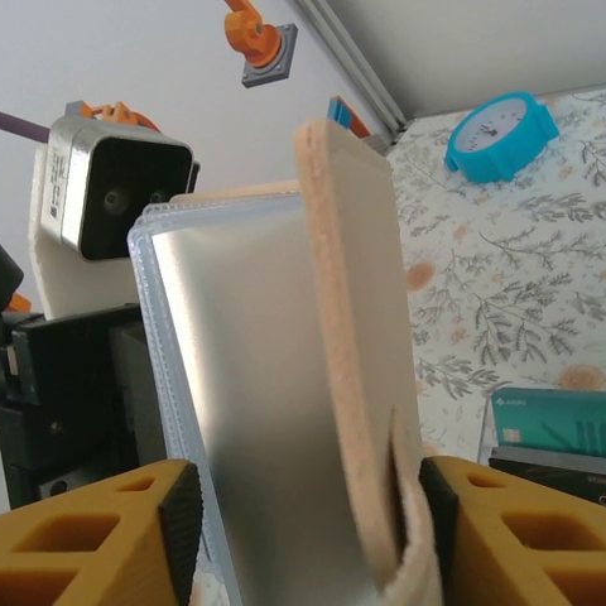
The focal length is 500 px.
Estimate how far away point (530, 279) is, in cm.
44.4
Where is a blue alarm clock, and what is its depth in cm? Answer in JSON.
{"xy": [500, 138], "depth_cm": 55.4}
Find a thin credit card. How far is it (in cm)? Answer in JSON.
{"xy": [596, 423], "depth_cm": 27.4}
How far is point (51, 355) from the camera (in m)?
0.151
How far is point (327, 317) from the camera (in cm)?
6.5
